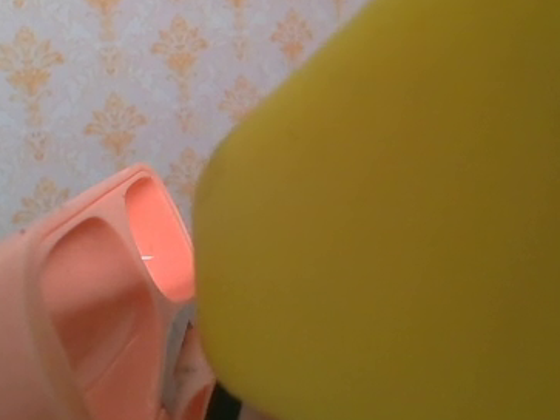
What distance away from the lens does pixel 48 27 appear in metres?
0.466

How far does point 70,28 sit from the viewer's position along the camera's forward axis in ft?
1.568

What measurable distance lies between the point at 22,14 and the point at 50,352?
0.469 meters

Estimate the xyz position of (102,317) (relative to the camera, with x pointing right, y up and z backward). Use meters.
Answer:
(-0.020, -0.012, -0.068)

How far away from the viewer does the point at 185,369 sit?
0.236 ft

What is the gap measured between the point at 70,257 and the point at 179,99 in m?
0.518

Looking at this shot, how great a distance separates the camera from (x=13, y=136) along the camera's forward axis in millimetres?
467

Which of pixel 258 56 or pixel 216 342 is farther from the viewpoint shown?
pixel 258 56

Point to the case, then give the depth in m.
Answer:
(53,366), 0.048 m

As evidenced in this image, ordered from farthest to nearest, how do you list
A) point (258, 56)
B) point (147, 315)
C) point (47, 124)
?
point (258, 56), point (47, 124), point (147, 315)

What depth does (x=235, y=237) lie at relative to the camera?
0.035 metres

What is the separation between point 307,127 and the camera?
0.032 meters

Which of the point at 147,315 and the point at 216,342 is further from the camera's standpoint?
the point at 147,315

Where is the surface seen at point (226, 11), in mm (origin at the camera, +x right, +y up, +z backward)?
(-52, 192, -577)

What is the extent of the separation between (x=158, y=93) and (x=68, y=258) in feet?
1.656

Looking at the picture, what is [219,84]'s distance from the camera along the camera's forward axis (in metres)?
0.590

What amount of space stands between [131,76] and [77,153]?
8.3cm

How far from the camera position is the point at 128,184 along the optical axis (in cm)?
8.2
